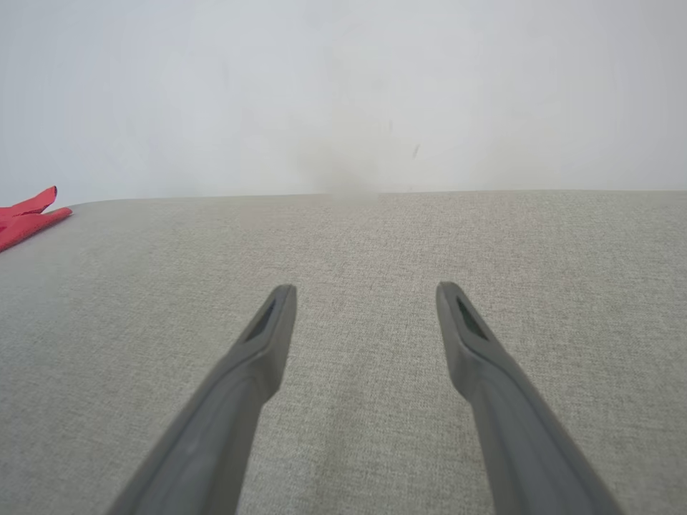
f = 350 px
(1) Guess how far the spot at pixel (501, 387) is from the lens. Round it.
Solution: Approximately 3 in.
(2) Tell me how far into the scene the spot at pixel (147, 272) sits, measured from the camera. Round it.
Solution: Approximately 11 in.
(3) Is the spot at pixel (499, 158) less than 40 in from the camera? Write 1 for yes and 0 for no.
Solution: 1
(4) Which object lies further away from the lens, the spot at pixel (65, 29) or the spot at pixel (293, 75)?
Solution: The spot at pixel (65, 29).
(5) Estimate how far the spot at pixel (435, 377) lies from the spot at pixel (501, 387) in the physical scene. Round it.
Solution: Approximately 3 in.
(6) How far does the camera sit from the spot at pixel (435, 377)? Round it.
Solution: Approximately 6 in.
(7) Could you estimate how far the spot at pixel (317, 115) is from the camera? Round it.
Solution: Approximately 20 in.
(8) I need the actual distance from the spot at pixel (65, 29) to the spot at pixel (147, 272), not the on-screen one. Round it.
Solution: Approximately 22 in.
